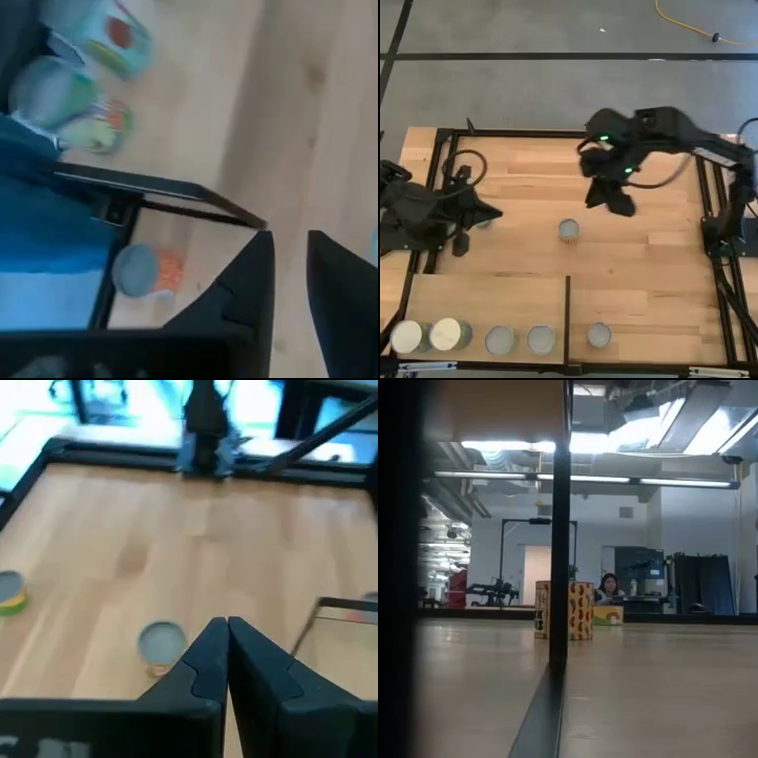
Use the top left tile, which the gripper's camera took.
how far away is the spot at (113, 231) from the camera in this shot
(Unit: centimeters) Depth: 54.7 cm.
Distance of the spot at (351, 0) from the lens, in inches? About 18.3 in.
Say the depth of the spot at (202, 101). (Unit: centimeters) Around 36.2 cm.
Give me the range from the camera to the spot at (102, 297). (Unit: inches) That's 21.4 in.
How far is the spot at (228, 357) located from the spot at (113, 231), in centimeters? That's roughly 52.5 cm.
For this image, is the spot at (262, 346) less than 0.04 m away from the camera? Nope.
